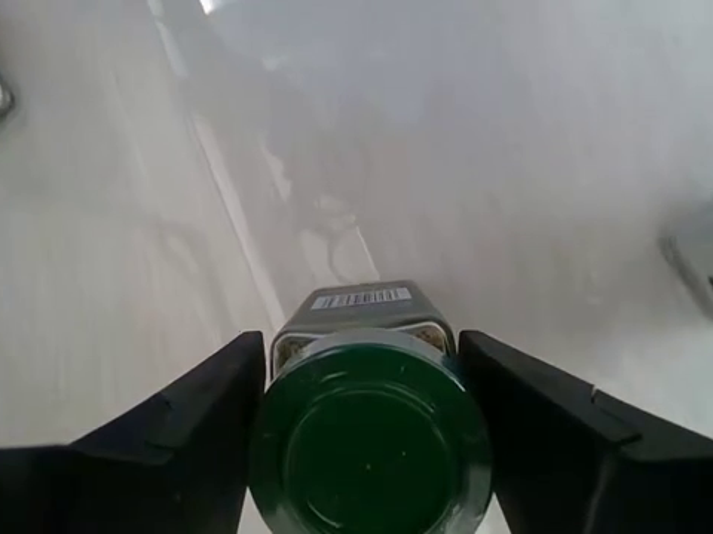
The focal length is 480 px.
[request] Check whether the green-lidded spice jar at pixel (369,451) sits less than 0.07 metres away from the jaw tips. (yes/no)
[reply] Yes
